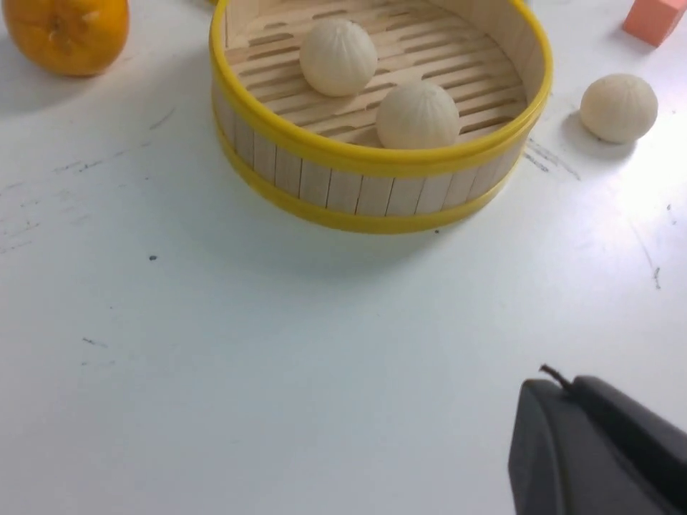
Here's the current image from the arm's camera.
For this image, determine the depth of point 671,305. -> 0.412 metres
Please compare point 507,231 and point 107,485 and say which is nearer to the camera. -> point 107,485
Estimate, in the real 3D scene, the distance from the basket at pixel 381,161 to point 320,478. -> 0.172 metres
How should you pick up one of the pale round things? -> Gently, from the sides, without squeezing hard.
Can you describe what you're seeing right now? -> I see a scuffed white tabletop with a round, yellow-rimmed steamer-style basket holding two pale round items, another pale one to its right, and part of an orange rounded object at the upper left.
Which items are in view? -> There's a round basket with a yellow rim, three pale round dumpling-like items, a shiny orange object, part of a reddish-orange block, and a dark gripper part at the edge.
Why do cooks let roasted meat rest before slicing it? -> So it keeps more of its juices.
